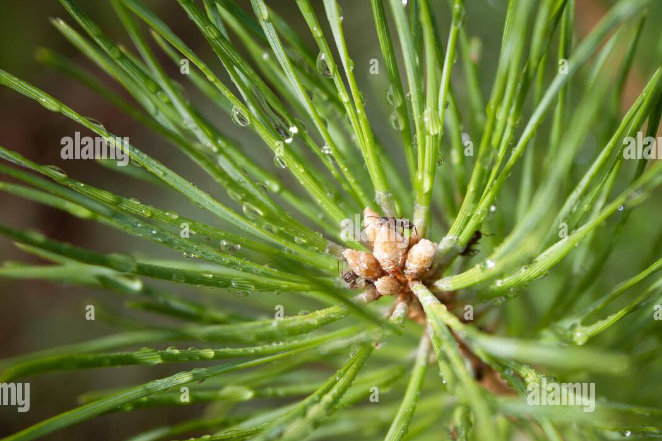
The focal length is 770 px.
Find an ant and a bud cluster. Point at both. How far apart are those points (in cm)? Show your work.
Ant: pixel (396, 223), depth ≈ 9.4 cm
Bud cluster: pixel (389, 255), depth ≈ 9.3 cm
Offset in the image plane ≈ 0.4 cm
Depth offset = 9.4 − 9.3 = 0.1 cm
Total distance = √(offset in the image plane² + depth offset²) = √(0.4² + 0.1²) = 0.4 cm
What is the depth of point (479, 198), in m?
0.092
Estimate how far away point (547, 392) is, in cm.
8.3
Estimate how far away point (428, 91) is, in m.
0.090
